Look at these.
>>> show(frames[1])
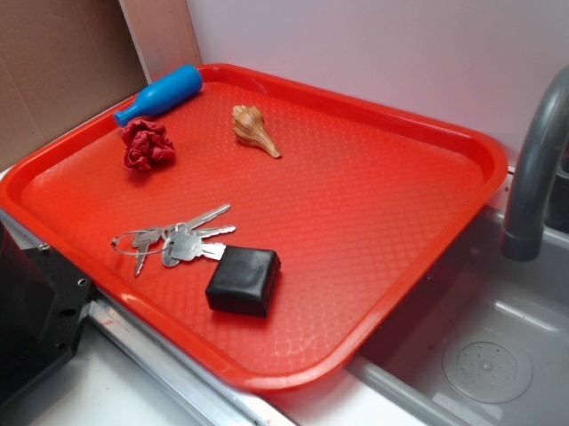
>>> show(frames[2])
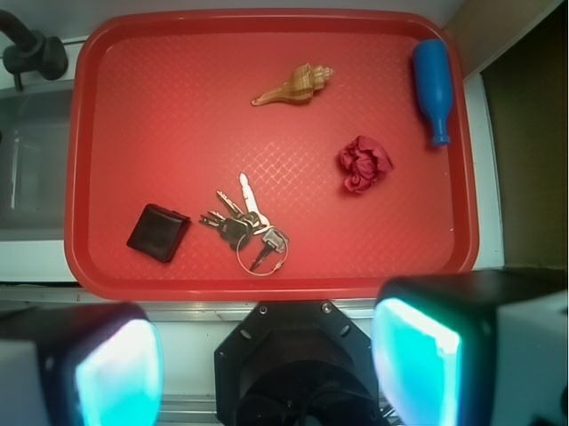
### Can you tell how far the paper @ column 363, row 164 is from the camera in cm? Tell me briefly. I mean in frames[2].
Estimated at 26.2 cm.

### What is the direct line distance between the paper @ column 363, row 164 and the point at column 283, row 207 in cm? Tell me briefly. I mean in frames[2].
That's roughly 8.7 cm.

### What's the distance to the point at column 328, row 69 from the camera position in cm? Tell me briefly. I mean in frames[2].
The point at column 328, row 69 sits about 29.7 cm away.

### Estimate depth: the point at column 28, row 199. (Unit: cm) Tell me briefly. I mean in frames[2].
Around 29.4 cm.

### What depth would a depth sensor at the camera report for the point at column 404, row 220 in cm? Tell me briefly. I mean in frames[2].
Maybe 29.8 cm.

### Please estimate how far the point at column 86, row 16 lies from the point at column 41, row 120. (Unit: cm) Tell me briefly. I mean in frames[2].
I'd say 12.3 cm.

